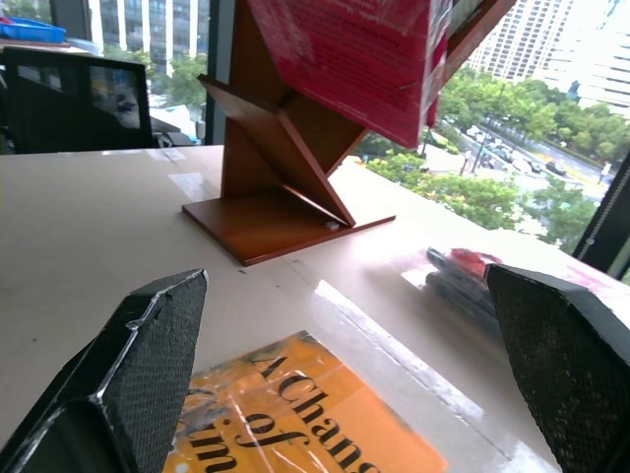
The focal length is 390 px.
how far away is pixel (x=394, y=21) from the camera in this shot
24.4 centimetres from the camera.
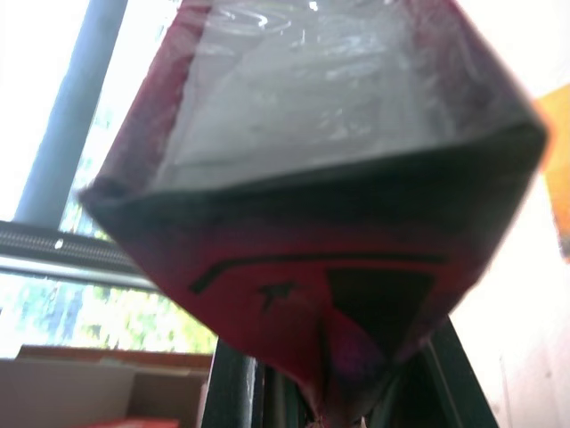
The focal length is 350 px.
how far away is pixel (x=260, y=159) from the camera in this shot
4.7 centimetres from the camera.
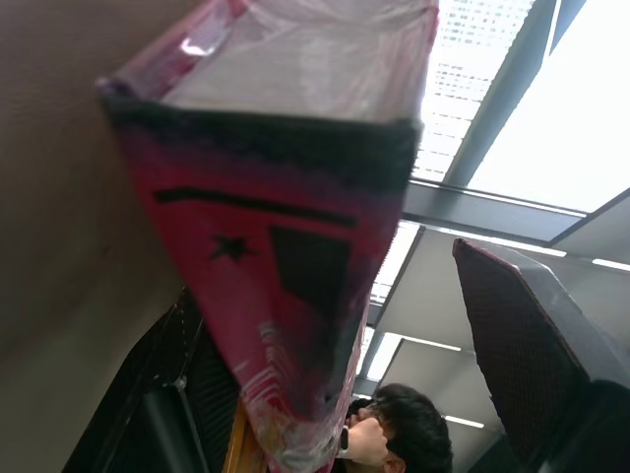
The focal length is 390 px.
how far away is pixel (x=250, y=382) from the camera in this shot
7.3 centimetres from the camera.
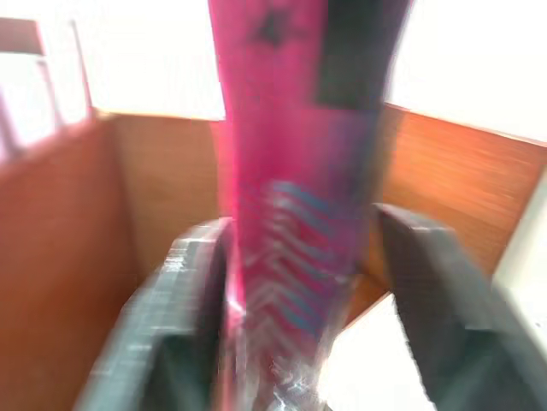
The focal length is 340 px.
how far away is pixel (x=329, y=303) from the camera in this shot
8.6 centimetres from the camera.
